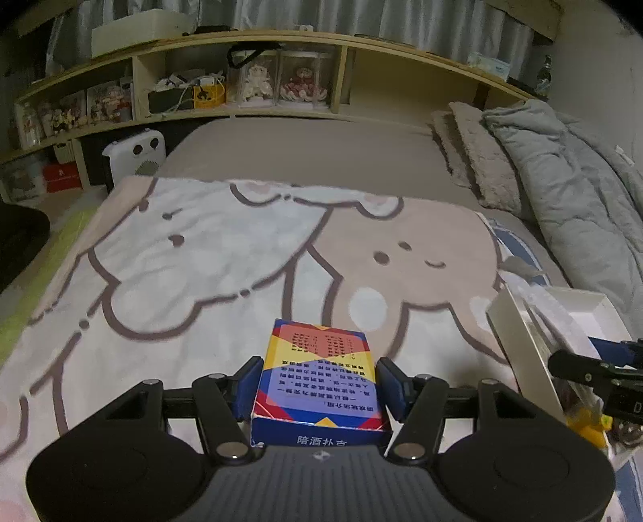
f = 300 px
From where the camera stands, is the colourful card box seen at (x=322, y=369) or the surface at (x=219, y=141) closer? The colourful card box seen at (x=322, y=369)
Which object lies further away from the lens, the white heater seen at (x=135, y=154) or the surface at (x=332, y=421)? The white heater seen at (x=135, y=154)
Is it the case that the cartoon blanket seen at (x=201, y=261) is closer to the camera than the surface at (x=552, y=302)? No
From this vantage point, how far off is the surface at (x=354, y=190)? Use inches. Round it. ~20 in
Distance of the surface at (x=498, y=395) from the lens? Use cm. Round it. ~8 cm
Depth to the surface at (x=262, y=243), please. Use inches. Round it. ~15 in
